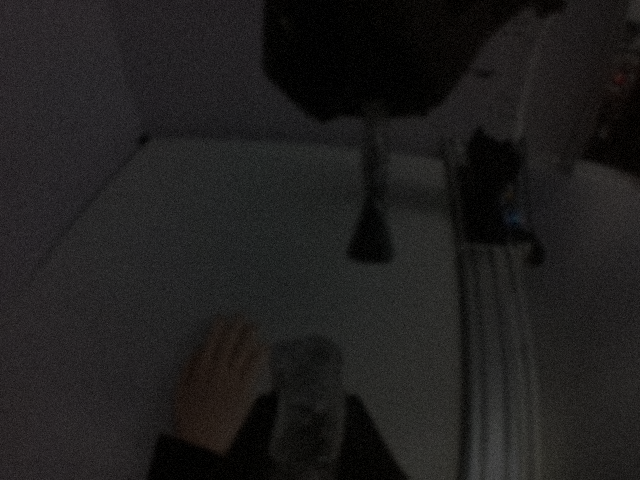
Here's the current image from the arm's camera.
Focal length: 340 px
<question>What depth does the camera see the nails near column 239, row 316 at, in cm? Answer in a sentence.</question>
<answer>The image puts the nails near column 239, row 316 at a depth of 41.3 centimetres.</answer>
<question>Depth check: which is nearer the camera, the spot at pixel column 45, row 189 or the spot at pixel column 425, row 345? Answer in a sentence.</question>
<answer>Weighing the spot at pixel column 45, row 189 against the spot at pixel column 425, row 345 for camera distance, the nearer is the spot at pixel column 425, row 345.</answer>
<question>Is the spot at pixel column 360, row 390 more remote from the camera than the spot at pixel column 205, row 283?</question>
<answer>no</answer>
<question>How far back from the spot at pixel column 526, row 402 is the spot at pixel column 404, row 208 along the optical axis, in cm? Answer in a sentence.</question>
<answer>From the viewpoint, the spot at pixel column 404, row 208 is farther than the spot at pixel column 526, row 402 by approximately 25.2 centimetres.</answer>
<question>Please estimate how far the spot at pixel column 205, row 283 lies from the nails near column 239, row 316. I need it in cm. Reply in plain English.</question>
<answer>Straight-line distance, the spot at pixel column 205, row 283 to the nails near column 239, row 316: 8.7 centimetres.</answer>
